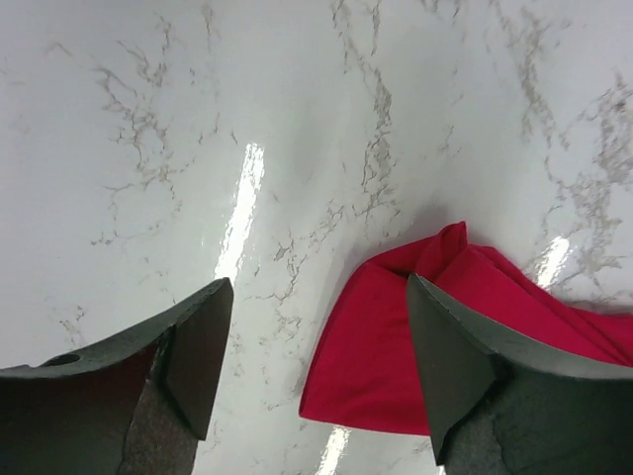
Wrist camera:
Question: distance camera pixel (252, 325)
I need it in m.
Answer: Approximately 0.285 m

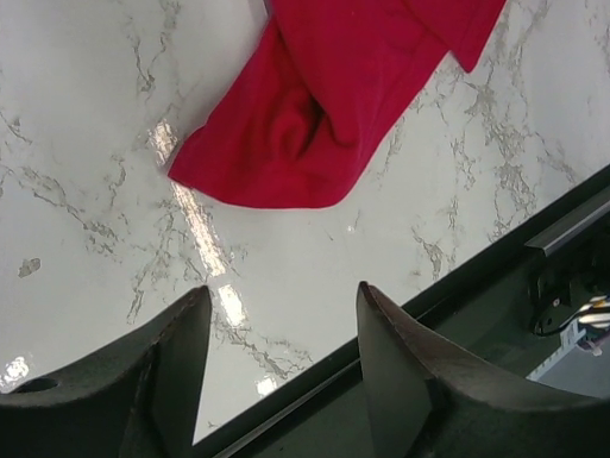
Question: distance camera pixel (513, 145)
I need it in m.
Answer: Approximately 0.381 m

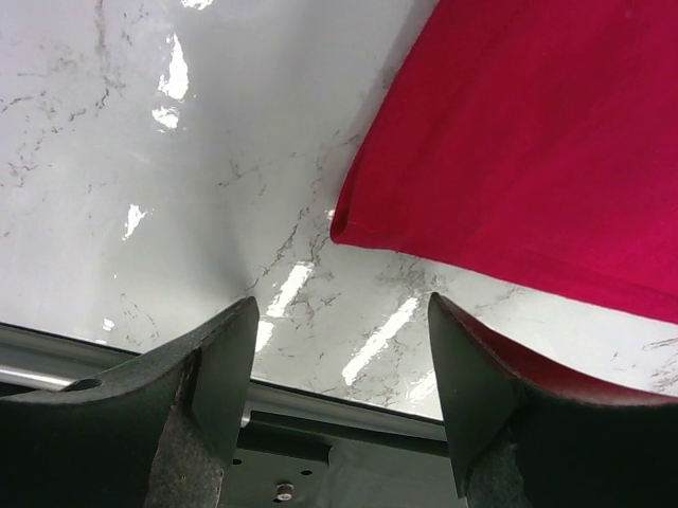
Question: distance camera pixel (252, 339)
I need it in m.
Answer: Approximately 0.141 m

